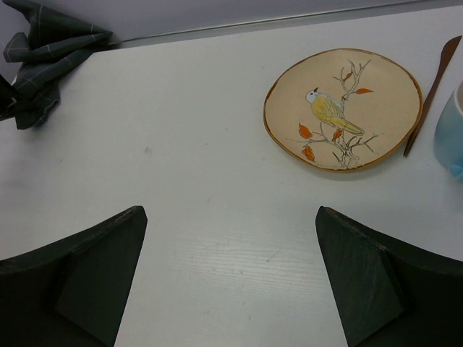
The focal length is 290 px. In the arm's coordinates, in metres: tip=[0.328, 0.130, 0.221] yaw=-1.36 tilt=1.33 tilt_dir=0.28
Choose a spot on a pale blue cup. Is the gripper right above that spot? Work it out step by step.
Pale blue cup: at (450, 130)
Where the gripper would land: (286, 269)
Gap right in the picture ≈ 0.184 m
Gap up in the picture ≈ 0.115 m
Picture right, in the arm's axes = (cos(yaw), sin(yaw)) = (cos(-1.36), sin(-1.36)) = (0.209, -0.978)
Picture up, in the arm's axes = (-sin(yaw), cos(yaw)) = (0.978, 0.209)
Move = gap right × picture right + gap up × picture up = 0.184 × (0.209, -0.978) + 0.115 × (0.978, 0.209) = (0.151, -0.156) m
Target = tip + move = (0.328, 0.130) + (0.151, -0.156) = (0.479, -0.026) m
Length of the move = √(0.151² + (-0.156)²) = 0.217 m
Lined up (within 0.02 m)? 0.217 ≥ 0.02, so no
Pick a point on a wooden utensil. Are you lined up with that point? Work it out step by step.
Wooden utensil: at (432, 87)
Where the gripper would land: (286, 269)
Gap right in the picture ≈ 0.216 m
Gap up in the picture ≈ 0.222 m
Picture right, in the arm's axes = (cos(yaw), sin(yaw)) = (cos(-1.36), sin(-1.36)) = (0.209, -0.978)
Picture up, in the arm's axes = (-sin(yaw), cos(yaw)) = (0.978, 0.209)
Move = gap right × picture right + gap up × picture up = 0.216 × (0.209, -0.978) + 0.222 × (0.978, 0.209) = (0.262, -0.165) m
Target = tip + move = (0.328, 0.130) + (0.262, -0.165) = (0.590, -0.035) m
Length of the move = √(0.262² + (-0.165)²) = 0.310 m
Lined up (within 0.02 m)? 0.310 ≥ 0.02, so no
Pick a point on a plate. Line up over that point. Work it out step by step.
Plate: at (342, 108)
Where the gripper would land: (286, 269)
Gap right in the picture ≈ 0.099 m
Gap up in the picture ≈ 0.209 m
Picture right, in the arm's axes = (cos(yaw), sin(yaw)) = (cos(-1.36), sin(-1.36)) = (0.209, -0.978)
Picture up, in the arm's axes = (-sin(yaw), cos(yaw)) = (0.978, 0.209)
Move = gap right × picture right + gap up × picture up = 0.099 × (0.209, -0.978) + 0.209 × (0.978, 0.209) = (0.225, -0.053) m
Target = tip + move = (0.328, 0.130) + (0.225, -0.053) = (0.553, 0.077) m
Length of the move = √(0.225² + (-0.053)²) = 0.231 m
Lined up before the move (within 0.02 m)? 0.231 ≥ 0.02, so no
